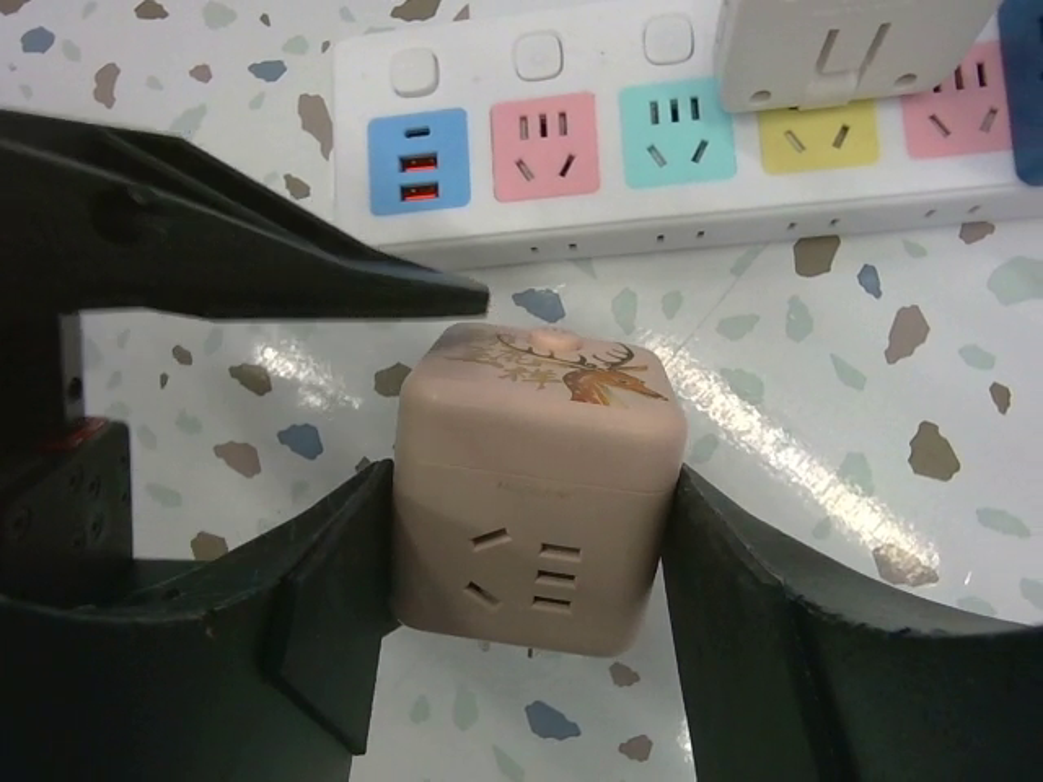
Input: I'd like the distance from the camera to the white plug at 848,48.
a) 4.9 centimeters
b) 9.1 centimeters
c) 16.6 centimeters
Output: c
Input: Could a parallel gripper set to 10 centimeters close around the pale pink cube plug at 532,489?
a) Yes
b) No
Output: a
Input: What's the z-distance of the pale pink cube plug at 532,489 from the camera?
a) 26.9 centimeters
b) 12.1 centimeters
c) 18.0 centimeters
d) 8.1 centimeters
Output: b
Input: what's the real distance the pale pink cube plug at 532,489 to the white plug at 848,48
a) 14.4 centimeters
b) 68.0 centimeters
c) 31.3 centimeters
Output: a
